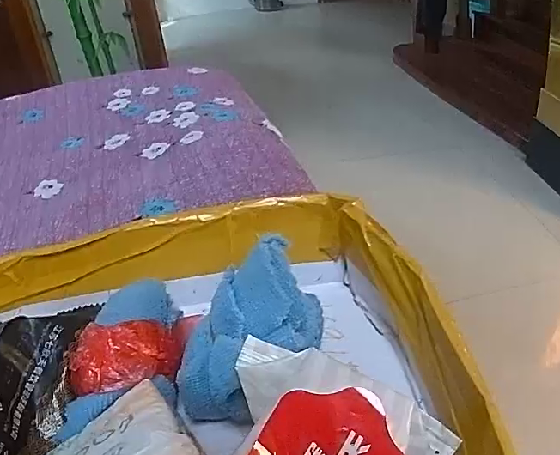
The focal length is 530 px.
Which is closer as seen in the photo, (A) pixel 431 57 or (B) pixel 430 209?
(B) pixel 430 209

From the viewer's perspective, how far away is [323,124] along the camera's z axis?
7.495 feet

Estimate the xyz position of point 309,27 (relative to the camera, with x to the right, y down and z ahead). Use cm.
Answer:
(29.8, -149.1, 376.0)

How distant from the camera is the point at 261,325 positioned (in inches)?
6.45

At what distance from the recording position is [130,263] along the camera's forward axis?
0.227 metres

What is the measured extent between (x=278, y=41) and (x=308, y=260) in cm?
344.4

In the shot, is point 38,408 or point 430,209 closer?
point 38,408

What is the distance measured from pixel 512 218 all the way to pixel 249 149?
1562 mm

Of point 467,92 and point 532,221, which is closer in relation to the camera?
point 532,221

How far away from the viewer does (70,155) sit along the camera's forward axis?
1.353 feet

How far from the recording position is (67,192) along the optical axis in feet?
1.167

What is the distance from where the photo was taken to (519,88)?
234.8 centimetres

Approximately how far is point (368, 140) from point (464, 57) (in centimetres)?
109.2

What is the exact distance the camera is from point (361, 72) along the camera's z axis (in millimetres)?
2881

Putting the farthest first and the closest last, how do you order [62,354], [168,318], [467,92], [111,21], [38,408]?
[467,92] → [111,21] → [168,318] → [62,354] → [38,408]

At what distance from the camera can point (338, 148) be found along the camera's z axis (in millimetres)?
2093

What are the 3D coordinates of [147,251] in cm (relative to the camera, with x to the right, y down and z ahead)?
(-5.8, 1.0, 22.7)

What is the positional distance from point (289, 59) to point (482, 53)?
112.9 centimetres

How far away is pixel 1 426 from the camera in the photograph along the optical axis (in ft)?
0.467

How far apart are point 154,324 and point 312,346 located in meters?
0.059

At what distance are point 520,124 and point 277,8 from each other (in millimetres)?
2764

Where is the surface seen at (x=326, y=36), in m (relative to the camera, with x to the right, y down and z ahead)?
(0.391, -1.337, 3.531)

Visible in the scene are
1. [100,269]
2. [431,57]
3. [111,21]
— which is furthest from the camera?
[431,57]
